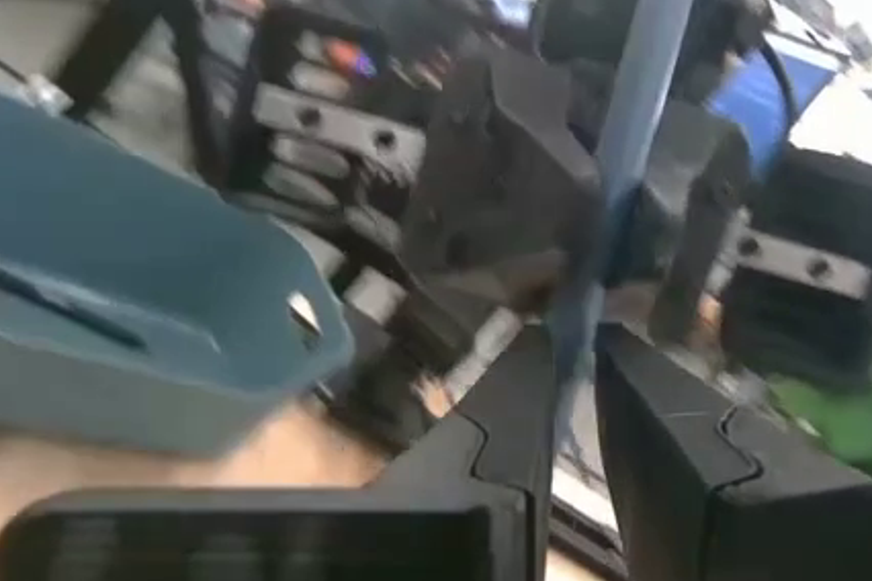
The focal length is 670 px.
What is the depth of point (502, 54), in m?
0.16
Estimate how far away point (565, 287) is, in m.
0.11
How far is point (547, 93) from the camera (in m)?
0.15
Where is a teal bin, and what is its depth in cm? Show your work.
Location: (95, 309)
Edge pixels: (43, 435), (157, 167)
Apparent span = √((157 - 43)² + (435 - 167)²) = 291 px
Actual span ≈ 20.1 cm
Depth = focal length × actual span / apparent span = 670 × 20.1 / 291 = 46.3 cm
